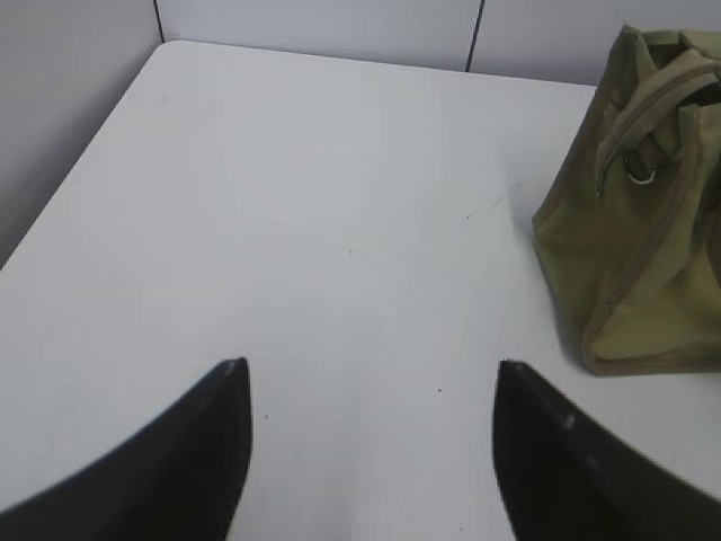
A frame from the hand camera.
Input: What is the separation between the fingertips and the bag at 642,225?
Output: 326 mm from the fingertips.
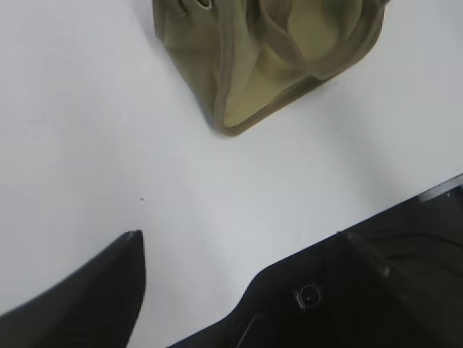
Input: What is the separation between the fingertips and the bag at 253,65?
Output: 248 mm from the fingertips.
